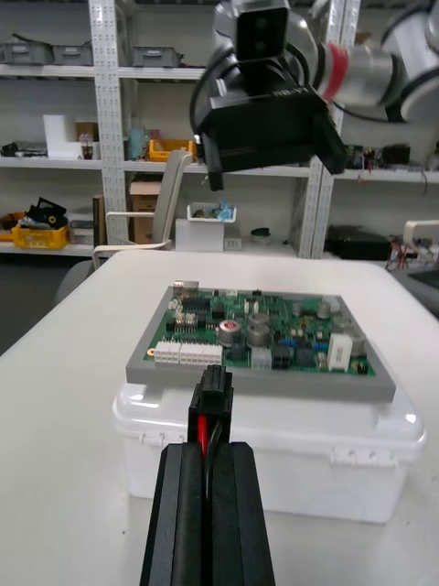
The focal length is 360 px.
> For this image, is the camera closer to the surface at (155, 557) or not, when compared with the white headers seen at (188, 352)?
yes
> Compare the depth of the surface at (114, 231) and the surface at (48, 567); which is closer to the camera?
the surface at (48, 567)
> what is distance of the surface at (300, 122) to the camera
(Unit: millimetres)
320 mm
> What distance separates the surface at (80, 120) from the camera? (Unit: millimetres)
2659 mm
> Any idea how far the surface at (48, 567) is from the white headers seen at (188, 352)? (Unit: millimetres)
200 mm
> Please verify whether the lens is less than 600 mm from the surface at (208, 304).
yes
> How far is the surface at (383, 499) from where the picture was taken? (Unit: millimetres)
299 mm
